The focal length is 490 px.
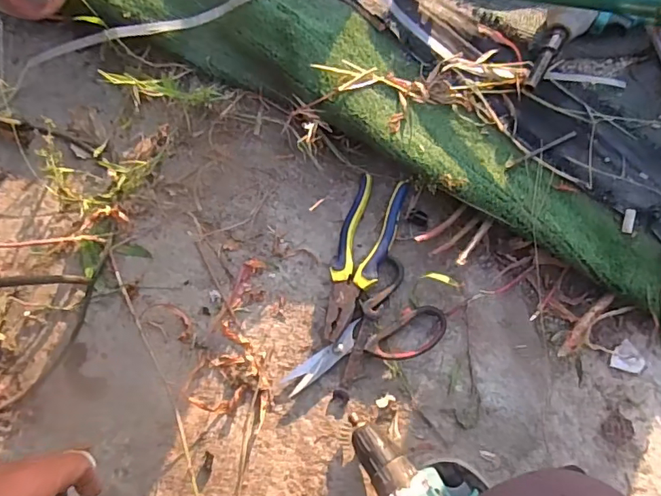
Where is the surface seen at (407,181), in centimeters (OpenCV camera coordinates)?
(8.9, -7.6, 56.0)

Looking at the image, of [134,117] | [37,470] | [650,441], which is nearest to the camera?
[37,470]

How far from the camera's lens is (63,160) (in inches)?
23.82

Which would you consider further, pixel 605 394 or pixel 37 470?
pixel 605 394

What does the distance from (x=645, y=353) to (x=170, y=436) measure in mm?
537

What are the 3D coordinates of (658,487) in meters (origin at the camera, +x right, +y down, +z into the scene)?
(0.357, 0.261, 0.513)

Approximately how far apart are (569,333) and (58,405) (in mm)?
564

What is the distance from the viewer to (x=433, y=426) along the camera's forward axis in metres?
0.54

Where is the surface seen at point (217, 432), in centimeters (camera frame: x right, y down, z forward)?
(-12.4, 20.4, 55.4)

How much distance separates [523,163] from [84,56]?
549mm

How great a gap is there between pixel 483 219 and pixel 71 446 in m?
0.52

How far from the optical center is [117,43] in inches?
23.52

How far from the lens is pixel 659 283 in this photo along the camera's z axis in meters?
0.51

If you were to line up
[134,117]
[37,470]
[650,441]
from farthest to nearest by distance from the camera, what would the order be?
[134,117], [650,441], [37,470]

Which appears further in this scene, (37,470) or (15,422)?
(15,422)

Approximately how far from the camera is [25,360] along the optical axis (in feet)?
1.92

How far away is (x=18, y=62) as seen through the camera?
63.5cm

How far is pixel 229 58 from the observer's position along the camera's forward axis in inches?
23.74

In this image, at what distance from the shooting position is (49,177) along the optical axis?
59.9cm

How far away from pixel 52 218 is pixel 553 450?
638 mm

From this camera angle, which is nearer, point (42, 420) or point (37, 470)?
point (37, 470)

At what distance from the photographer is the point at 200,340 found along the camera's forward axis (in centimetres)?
56.8

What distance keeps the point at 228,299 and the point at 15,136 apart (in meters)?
0.32
